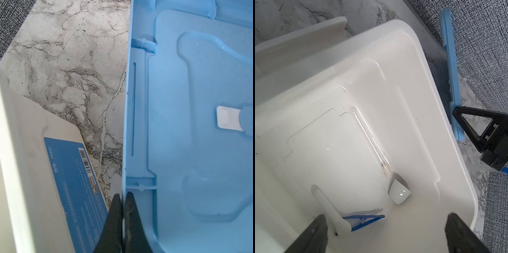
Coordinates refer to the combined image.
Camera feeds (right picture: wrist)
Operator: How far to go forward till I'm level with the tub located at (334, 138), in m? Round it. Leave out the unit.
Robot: 0.21
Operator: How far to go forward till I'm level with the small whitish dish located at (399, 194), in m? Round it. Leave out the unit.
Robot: 0.21
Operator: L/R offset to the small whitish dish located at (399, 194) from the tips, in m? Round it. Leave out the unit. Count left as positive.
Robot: -0.03
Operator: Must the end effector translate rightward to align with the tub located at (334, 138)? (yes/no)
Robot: no
